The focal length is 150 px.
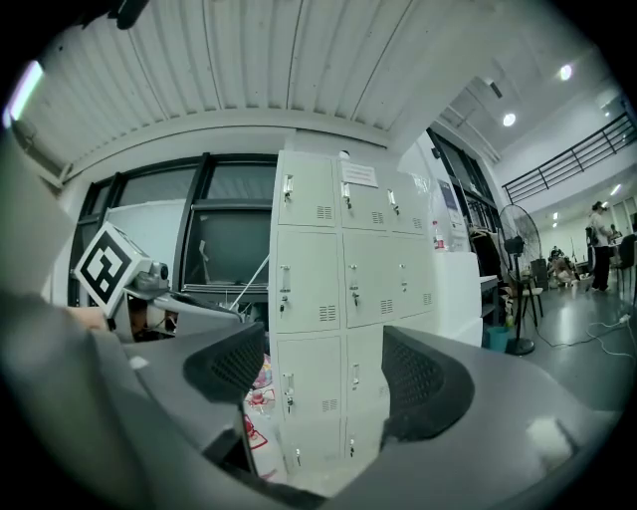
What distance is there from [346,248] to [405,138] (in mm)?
1668

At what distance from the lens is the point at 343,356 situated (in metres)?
0.568

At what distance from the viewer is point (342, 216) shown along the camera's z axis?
2.324ft

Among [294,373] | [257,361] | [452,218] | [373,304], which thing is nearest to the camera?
[257,361]

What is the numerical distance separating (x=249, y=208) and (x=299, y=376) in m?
1.469

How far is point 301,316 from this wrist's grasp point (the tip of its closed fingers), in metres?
0.511

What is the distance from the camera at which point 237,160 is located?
1520mm

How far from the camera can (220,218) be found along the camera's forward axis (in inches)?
53.45

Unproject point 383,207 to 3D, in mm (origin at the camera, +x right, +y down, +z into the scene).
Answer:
(349, -249, 779)

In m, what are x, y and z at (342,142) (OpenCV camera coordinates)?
(0.249, -1.234, 1.463)

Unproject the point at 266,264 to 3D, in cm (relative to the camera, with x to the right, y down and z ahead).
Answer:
(-53.4, 11.6, 142.3)

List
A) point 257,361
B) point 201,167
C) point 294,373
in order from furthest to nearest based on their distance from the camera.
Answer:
point 201,167 → point 294,373 → point 257,361

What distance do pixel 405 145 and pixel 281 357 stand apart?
224.5cm

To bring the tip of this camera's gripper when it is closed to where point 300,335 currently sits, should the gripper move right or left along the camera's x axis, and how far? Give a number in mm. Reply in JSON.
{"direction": "left", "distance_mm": 75}

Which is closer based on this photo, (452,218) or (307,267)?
(307,267)

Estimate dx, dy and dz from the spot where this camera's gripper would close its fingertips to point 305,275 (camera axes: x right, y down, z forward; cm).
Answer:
(-5.7, 4.1, 50.5)

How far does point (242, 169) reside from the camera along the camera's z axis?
155.1cm

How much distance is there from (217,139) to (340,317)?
1991 millimetres

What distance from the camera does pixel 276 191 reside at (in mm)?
664

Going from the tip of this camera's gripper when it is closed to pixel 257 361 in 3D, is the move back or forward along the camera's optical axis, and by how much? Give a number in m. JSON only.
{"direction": "back", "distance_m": 0.033}

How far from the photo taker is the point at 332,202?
713mm

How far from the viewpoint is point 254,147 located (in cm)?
137.3

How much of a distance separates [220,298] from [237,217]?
0.804 metres

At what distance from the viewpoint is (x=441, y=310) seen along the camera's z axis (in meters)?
0.718

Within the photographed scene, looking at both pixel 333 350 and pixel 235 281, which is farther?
pixel 235 281

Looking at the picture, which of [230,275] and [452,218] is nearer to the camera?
[230,275]

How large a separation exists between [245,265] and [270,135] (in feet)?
4.401
